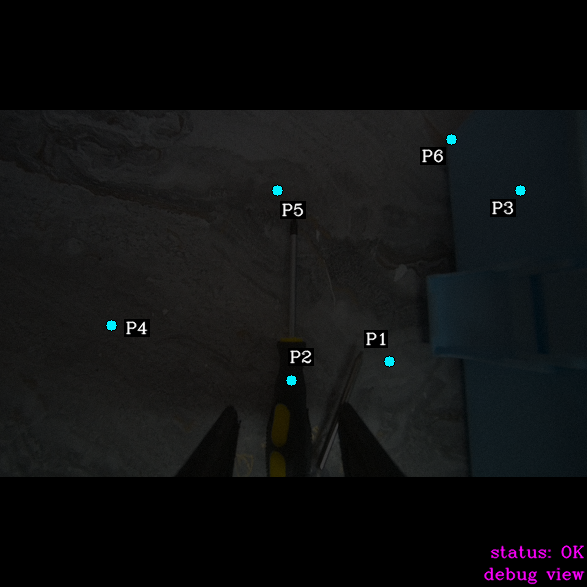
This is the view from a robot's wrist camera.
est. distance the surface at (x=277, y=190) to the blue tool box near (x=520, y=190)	128 mm.
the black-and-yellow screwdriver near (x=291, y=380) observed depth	117 mm.
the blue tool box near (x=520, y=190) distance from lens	97 mm.
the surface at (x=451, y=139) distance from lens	145 mm.
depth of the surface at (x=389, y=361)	138 mm.
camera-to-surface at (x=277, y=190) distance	143 mm.
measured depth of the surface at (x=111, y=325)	130 mm.
